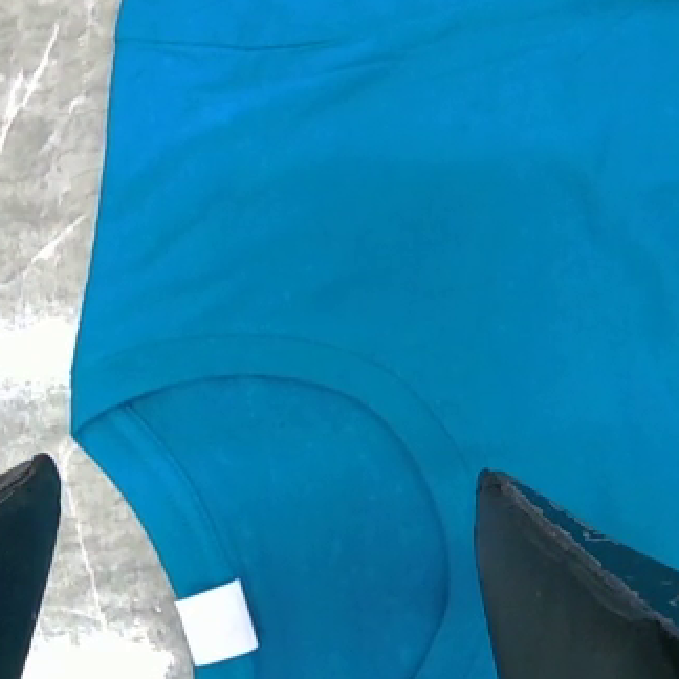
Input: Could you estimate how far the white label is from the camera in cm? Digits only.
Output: 28.7
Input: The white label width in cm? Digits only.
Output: 2.3
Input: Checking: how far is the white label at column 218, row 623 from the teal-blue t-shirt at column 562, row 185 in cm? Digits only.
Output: 20.6
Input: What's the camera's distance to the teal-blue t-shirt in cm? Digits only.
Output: 31.0
